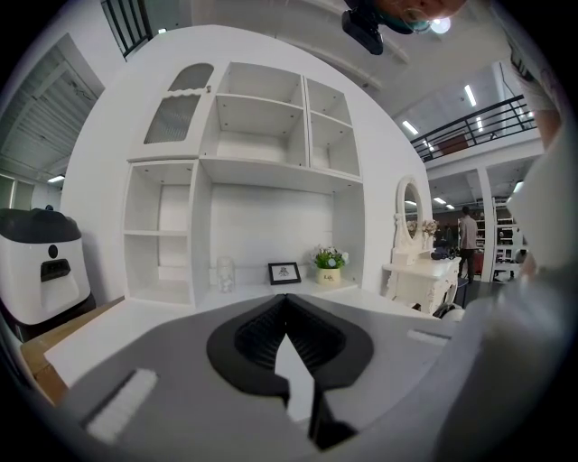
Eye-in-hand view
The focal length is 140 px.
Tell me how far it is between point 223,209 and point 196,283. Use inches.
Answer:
Roughly 14.3 in.
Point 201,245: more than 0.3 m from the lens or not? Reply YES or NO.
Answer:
YES
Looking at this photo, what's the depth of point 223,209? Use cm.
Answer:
Close to 62.5 cm.
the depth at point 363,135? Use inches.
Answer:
It's about 37.2 in away.
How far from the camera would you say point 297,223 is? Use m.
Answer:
It's 0.740 m away.
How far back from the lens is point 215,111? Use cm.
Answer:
About 43.1 cm from the camera.
